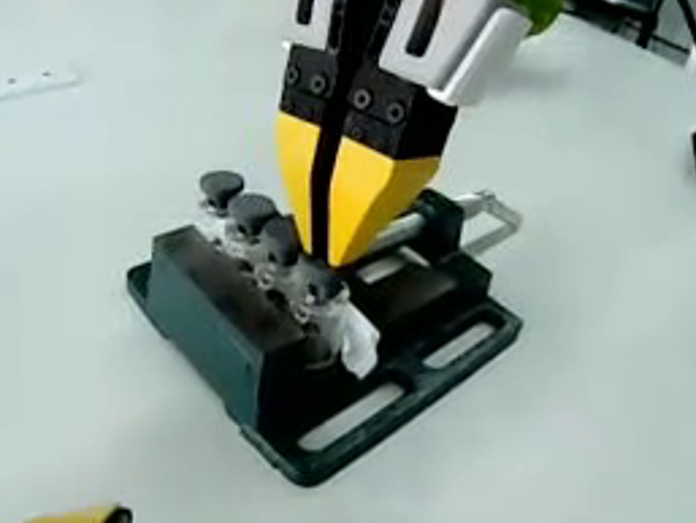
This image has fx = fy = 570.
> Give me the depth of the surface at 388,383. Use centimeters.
24
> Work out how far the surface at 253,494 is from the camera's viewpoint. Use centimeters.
19
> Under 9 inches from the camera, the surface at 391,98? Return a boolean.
true
